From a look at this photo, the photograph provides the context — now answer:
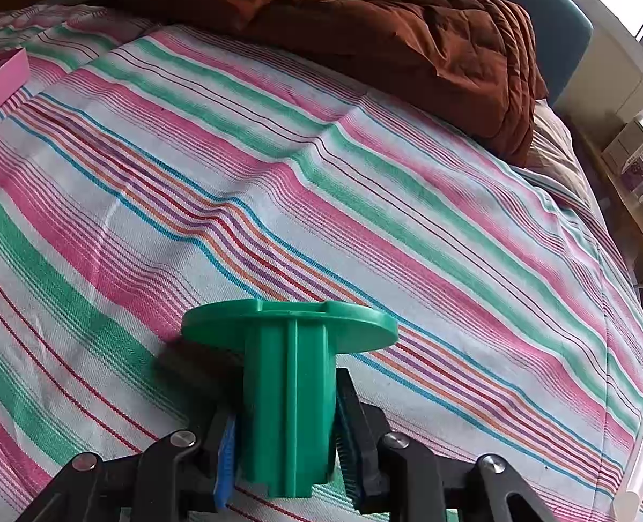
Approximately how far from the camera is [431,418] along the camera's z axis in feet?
0.458

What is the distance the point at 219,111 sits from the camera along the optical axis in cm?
19.5

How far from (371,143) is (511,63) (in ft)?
0.886

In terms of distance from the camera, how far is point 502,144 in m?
0.326

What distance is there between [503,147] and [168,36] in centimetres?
36.9

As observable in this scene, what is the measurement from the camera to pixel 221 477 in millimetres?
64

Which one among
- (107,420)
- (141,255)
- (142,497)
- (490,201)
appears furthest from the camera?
(490,201)

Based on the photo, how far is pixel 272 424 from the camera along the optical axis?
0.273 ft

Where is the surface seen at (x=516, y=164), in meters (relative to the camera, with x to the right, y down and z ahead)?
(0.244, -0.123, 0.346)

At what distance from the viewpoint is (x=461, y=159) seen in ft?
0.905

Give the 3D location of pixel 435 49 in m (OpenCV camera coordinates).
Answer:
(0.122, -0.219, 0.273)

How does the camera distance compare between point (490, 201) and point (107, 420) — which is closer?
point (107, 420)

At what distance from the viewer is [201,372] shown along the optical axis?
0.114m

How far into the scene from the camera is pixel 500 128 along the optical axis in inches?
12.23

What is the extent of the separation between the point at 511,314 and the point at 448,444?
0.107 m

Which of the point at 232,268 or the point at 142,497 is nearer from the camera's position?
the point at 142,497

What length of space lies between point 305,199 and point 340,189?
27 mm

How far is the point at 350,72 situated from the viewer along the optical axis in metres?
0.283

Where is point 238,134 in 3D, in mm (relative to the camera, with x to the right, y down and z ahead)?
(-50, -80, 190)

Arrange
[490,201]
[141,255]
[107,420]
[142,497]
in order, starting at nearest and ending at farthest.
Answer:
[142,497], [107,420], [141,255], [490,201]

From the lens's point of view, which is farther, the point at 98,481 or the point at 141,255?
the point at 141,255

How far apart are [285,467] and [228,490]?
0.019 metres

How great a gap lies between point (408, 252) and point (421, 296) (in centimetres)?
2.8
